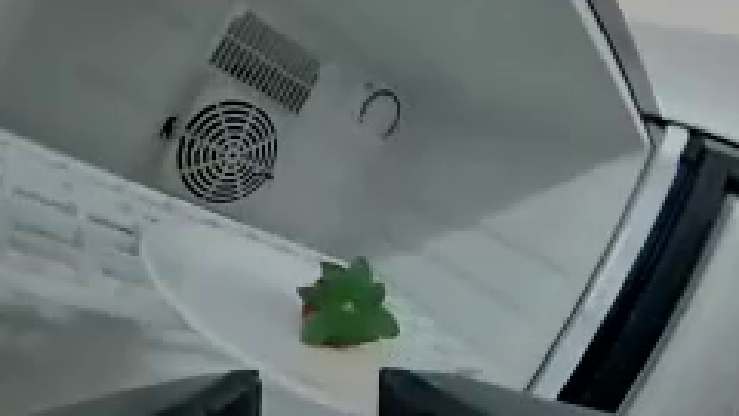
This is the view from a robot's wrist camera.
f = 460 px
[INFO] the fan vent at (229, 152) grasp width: 7.8 cm.
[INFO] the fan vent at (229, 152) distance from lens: 33.5 cm.
